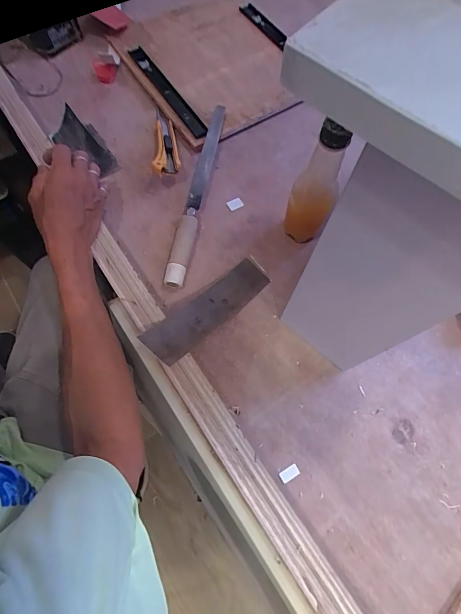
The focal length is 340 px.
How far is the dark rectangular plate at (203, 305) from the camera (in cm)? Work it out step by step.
Edge pixels: (152, 353), (260, 267)
True span across the view: about 18.0 cm
Span in the image = sqrt((260 - 152)^2 + (353 - 267)^2) = 138 px
Distance from the camera = focal length * true span / span in the image = 340 * 18.0 / 138 = 44.3 cm
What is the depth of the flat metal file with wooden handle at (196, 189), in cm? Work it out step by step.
Edge pixels: (220, 105), (172, 288)
True span across the view: about 29.1 cm
Span in the image = sqrt((220 - 172)^2 + (288 - 105)^2) = 189 px
Distance from the camera = focal length * true span / span in the image = 340 * 29.1 / 189 = 52.3 cm
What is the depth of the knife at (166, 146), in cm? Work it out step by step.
Edge pixels: (166, 118), (160, 174)
True span across the view: about 9.1 cm
Span in the image = sqrt((166 - 160)^2 + (174 - 118)^2) = 56 px
Distance from the camera = focal length * true span / span in the image = 340 * 9.1 / 56 = 55.2 cm
